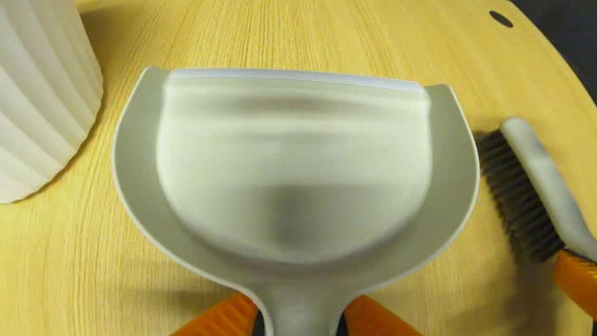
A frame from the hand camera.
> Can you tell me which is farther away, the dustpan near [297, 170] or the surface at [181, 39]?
The surface at [181, 39]
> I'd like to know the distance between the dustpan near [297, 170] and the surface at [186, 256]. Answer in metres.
0.088m
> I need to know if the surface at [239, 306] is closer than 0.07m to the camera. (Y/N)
N
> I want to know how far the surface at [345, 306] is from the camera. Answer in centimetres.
11.4cm
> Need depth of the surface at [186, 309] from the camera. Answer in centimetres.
15.6cm
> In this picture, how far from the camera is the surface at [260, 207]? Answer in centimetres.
17.7cm
